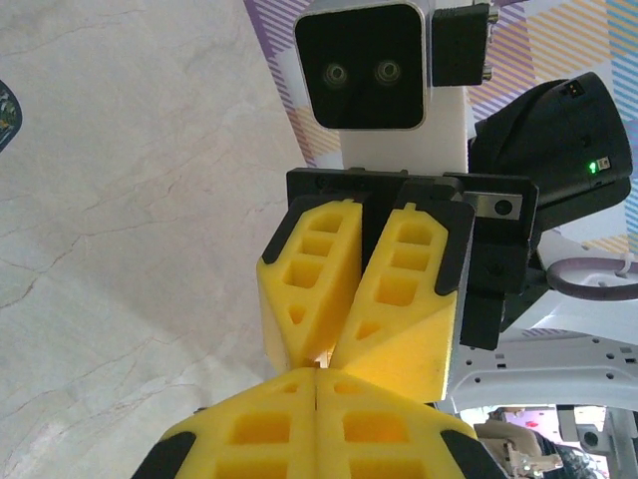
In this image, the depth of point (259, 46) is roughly 55 centimetres.
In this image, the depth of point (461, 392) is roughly 39 centimetres.
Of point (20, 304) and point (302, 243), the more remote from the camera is point (20, 304).
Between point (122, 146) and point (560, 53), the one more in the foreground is point (122, 146).
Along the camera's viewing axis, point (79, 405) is 22 centimetres out.
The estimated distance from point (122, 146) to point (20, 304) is 14 centimetres.
